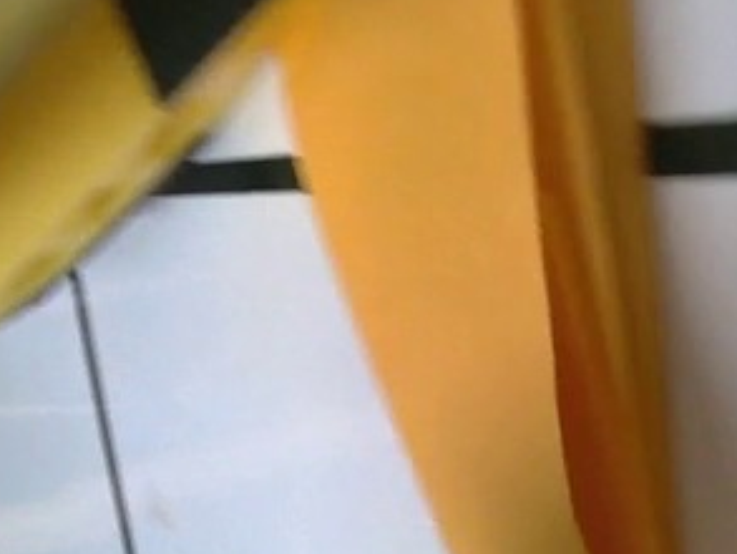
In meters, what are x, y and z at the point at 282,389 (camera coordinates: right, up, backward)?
(-0.010, -0.014, -0.120)

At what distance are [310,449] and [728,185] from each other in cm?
6.5

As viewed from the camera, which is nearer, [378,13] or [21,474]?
[378,13]

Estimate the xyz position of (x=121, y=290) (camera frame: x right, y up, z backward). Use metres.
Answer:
(-0.036, -0.002, -0.152)

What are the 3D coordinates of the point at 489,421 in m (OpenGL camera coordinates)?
(0.011, -0.013, -0.085)

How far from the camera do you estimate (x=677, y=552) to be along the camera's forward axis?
75 millimetres

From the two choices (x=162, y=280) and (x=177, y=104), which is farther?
(x=162, y=280)

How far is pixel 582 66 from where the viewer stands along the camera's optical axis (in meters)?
0.073

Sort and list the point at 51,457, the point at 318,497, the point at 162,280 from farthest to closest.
1. the point at 51,457
2. the point at 162,280
3. the point at 318,497

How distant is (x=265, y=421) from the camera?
0.125 metres

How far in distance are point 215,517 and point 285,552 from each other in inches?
0.73

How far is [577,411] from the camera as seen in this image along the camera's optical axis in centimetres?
7.8

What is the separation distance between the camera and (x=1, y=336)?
204 millimetres

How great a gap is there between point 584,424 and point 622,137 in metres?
0.023

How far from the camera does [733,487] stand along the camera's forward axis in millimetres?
69

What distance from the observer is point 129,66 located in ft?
0.306

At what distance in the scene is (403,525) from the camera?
10.5 centimetres

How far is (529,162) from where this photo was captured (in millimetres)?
76

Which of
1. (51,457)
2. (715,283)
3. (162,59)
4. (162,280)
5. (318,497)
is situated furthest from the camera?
(51,457)

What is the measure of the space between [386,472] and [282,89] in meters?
0.040

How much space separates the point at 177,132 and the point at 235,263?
0.071 feet

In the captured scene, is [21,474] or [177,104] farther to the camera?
[21,474]
